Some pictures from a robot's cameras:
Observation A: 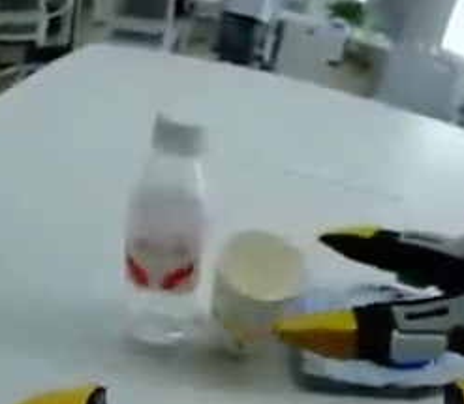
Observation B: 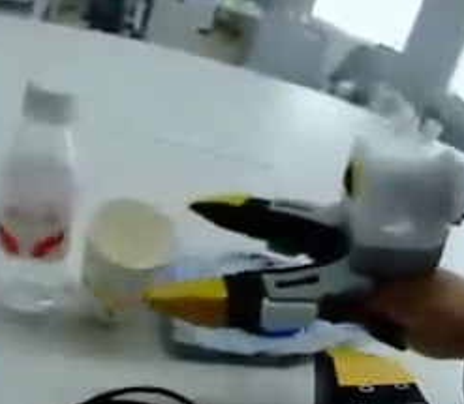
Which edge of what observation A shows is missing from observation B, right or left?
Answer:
left
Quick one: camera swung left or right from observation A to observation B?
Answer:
right
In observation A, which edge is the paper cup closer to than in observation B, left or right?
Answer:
right
